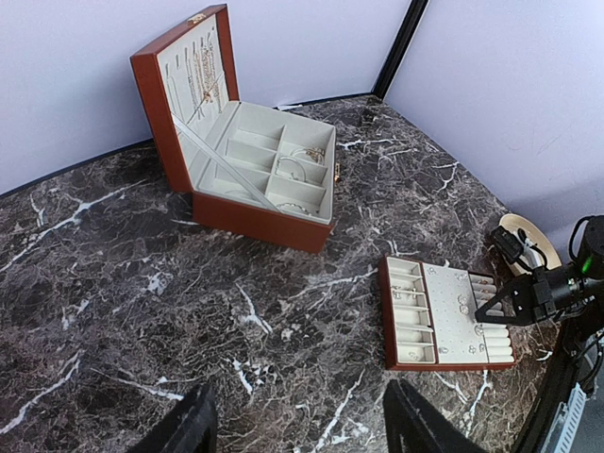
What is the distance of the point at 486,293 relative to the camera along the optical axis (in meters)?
0.43

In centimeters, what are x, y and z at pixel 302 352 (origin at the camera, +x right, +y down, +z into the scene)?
(0.9, 13.7, 34.0)

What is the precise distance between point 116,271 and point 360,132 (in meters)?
0.54

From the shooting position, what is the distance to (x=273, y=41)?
534 millimetres

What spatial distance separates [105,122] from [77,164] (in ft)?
0.26

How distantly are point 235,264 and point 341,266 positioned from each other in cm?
13.9

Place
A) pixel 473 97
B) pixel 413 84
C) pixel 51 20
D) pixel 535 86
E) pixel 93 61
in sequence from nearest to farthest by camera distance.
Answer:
pixel 51 20, pixel 93 61, pixel 535 86, pixel 473 97, pixel 413 84

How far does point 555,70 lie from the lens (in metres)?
0.49

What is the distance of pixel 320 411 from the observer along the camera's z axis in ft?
0.99

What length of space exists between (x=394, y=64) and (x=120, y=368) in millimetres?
914

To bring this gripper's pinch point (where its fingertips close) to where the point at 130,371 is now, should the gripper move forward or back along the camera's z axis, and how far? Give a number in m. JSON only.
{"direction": "forward", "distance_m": 0.185}

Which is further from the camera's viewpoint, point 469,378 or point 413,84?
point 413,84

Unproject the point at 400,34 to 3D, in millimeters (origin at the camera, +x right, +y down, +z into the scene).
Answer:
(287, -519, 733)

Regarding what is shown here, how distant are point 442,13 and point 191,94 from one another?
2.256 ft

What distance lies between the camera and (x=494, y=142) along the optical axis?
68.6 centimetres

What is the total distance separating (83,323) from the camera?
29.1cm

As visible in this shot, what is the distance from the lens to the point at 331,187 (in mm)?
427

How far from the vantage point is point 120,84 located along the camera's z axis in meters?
0.40

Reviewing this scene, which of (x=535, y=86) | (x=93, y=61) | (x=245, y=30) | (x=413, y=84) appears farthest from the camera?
(x=413, y=84)

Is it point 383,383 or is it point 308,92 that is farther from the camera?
point 308,92

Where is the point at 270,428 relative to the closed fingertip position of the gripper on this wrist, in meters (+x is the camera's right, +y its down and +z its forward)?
(-0.026, 0.145, 0.186)

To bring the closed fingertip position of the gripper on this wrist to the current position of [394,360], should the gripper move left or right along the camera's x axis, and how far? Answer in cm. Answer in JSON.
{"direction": "right", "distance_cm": 11.2}

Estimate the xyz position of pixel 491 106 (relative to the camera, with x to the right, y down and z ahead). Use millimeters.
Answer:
(483, -298, 655)

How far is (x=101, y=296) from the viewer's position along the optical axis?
316 mm

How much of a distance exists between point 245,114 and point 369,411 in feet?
1.57

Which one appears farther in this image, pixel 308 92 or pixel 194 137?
pixel 308 92

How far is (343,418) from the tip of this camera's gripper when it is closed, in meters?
0.26
